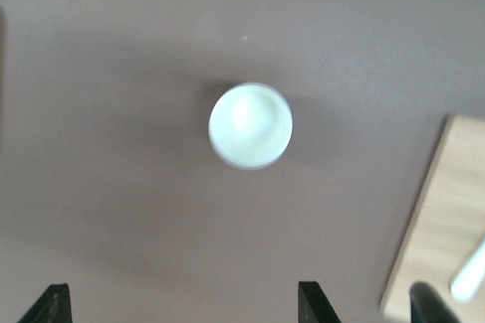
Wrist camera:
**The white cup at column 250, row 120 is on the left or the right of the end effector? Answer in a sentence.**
For alignment with the white cup at column 250, row 120, the direction of travel is right.

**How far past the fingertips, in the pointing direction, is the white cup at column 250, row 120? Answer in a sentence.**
The gripper's remaining advance to be level with the white cup at column 250, row 120 is 0.222 metres.

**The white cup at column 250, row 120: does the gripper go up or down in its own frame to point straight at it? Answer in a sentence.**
In the gripper frame, pointing straight at the white cup at column 250, row 120 requires the gripper to move up.

